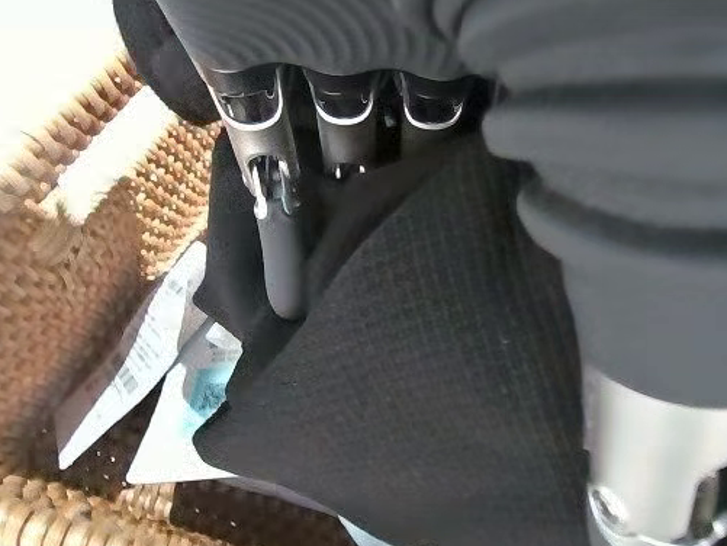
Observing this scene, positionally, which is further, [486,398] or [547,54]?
[486,398]

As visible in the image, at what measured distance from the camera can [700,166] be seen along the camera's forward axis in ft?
0.125

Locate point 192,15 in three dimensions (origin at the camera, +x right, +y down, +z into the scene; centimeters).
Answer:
(-2.4, -3.6, 6.8)

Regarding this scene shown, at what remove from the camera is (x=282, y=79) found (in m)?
0.099

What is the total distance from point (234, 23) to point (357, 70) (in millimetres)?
19

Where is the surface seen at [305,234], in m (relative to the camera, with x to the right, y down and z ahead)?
(-0.014, -0.009, 0.113)

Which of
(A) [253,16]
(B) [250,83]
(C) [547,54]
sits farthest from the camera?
(B) [250,83]

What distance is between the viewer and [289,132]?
10.5 centimetres

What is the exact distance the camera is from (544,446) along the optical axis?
0.077 m

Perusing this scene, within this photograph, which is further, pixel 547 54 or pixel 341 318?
pixel 341 318

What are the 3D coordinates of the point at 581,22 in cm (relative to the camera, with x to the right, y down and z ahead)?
(1.8, -2.1, 3.9)

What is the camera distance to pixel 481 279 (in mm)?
76

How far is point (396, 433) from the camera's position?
88mm

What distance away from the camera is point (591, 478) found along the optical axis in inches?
2.63

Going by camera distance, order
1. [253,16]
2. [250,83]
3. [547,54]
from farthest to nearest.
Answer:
[250,83], [253,16], [547,54]

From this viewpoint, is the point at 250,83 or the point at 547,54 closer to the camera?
the point at 547,54

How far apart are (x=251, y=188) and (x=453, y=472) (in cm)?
7.6

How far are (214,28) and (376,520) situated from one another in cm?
10.3

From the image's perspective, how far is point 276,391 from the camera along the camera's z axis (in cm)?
9.9

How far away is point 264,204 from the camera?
0.108m

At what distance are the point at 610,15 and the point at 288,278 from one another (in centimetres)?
9.0

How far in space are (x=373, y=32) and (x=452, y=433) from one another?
0.067 meters

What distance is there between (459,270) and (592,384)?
0.090ft
